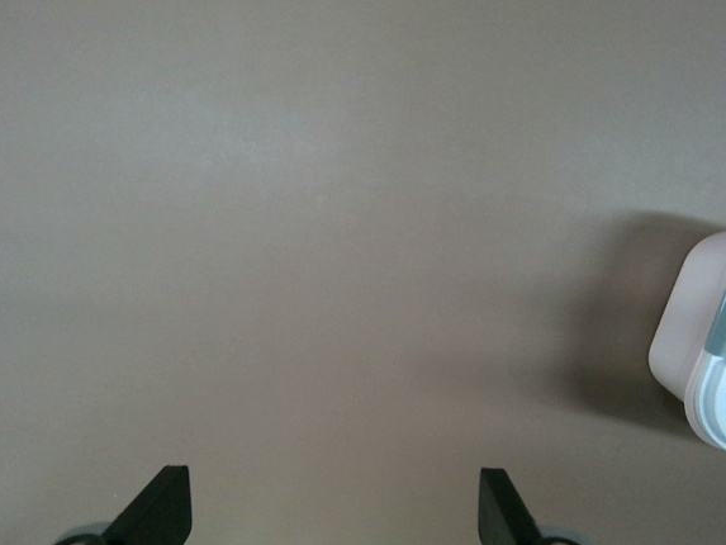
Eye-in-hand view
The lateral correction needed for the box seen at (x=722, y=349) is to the right.
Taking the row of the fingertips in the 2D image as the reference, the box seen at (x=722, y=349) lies above it.
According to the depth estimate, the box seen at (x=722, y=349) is 441 mm from the camera.
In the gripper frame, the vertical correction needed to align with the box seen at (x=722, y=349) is 2 mm up.
